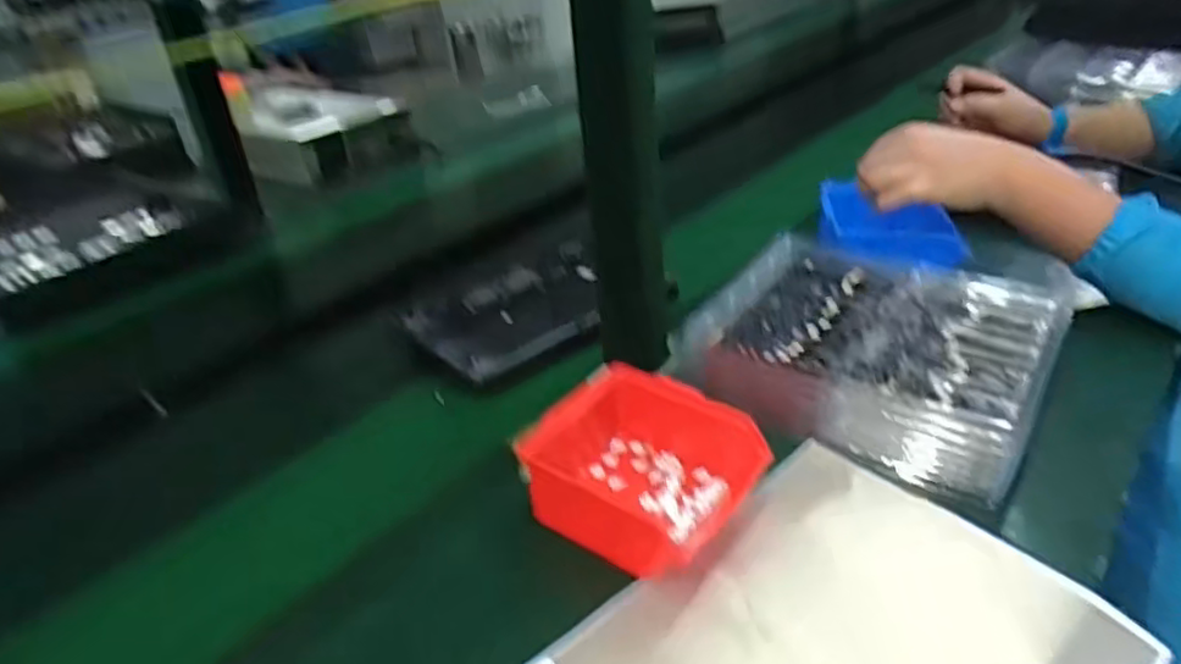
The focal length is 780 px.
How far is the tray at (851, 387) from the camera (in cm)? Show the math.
Endpoints: (683, 323), (1028, 444)
Actual size ≈ 30.8 cm
Size in the image = √((1028 - 683)² + (444 - 323)²) = 366 px
Distance from the camera = focal length × actual size / size in the image = 780 × 30.8 / 366 = 65.6 cm
